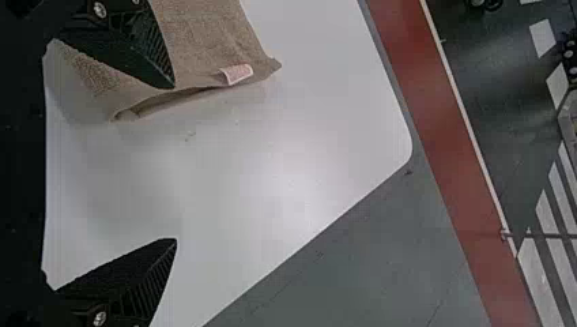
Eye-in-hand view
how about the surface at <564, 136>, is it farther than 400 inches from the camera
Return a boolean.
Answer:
False
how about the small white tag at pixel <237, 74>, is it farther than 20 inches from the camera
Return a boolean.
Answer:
False
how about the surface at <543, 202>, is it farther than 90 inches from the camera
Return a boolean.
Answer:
True
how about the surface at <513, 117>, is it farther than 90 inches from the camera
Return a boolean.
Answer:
True
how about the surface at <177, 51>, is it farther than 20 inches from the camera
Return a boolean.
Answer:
False
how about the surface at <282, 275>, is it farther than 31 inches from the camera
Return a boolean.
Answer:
True
